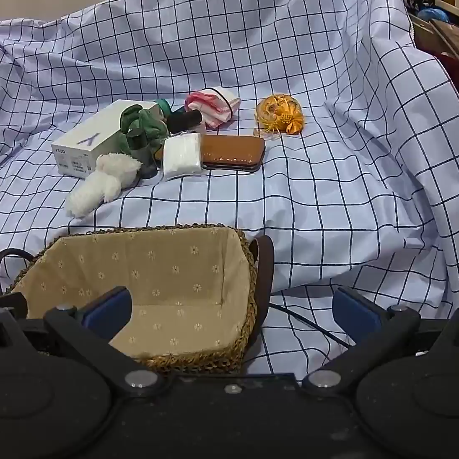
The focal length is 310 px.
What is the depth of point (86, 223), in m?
0.359
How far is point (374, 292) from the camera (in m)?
0.385
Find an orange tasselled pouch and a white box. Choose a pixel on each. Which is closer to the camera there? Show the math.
Orange tasselled pouch: pixel (279, 113), depth ~ 49.4 cm
White box: pixel (97, 140), depth ~ 41.4 cm
Comparison: 41.4 < 49.4
Closer to the camera: white box
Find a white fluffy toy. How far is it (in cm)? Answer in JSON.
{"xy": [103, 182], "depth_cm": 37.9}
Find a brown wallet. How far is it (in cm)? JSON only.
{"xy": [233, 151], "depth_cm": 43.3}
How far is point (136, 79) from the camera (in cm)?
59.5
